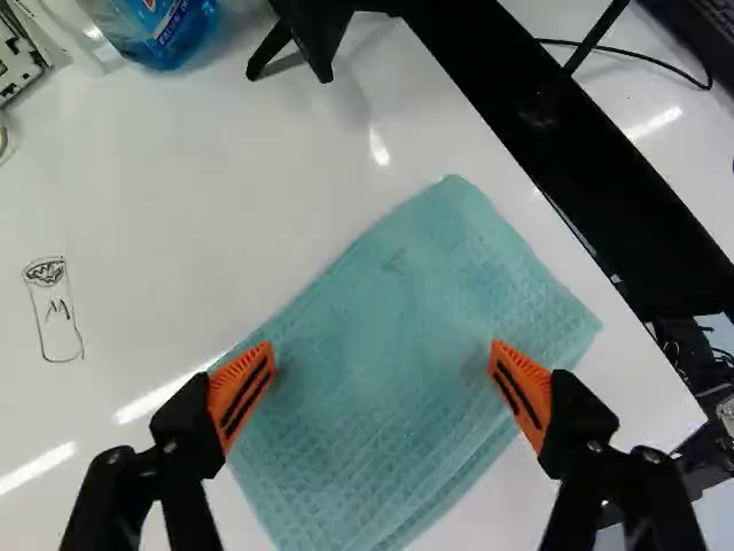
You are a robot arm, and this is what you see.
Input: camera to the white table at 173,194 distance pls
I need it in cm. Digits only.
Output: 22.3
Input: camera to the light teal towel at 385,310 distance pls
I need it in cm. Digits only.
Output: 19.3
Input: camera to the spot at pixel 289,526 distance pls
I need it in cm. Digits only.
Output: 16.7
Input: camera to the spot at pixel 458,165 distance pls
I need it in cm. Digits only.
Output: 22.6
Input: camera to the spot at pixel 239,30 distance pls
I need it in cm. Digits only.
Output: 25.6
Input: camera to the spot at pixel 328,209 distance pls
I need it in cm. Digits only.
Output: 21.9
